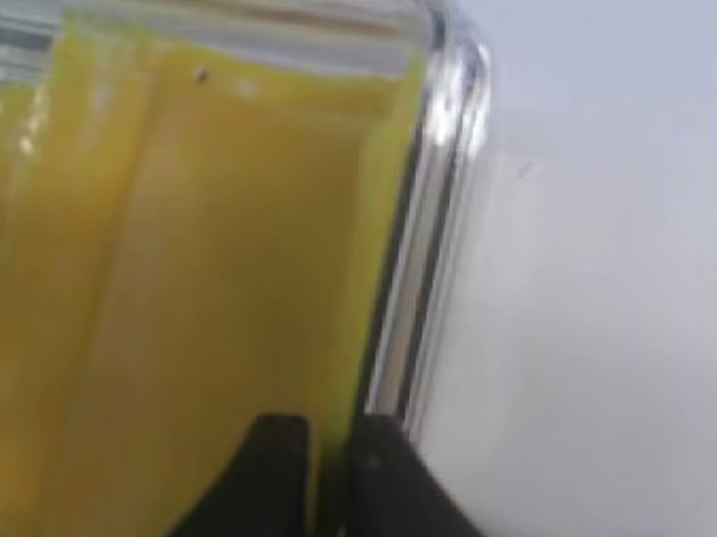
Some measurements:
<question>Report the depth value at the spot at (15,321). Use inches.</question>
<answer>6.7</answer>
<question>In this picture, how far from the camera is the cheese at (179,317)? Use inches.</question>
<answer>6.3</answer>
<question>Between the spot at (344,187) and the spot at (512,474), which is nearer the lens?</question>
<answer>spot at (344,187)</answer>
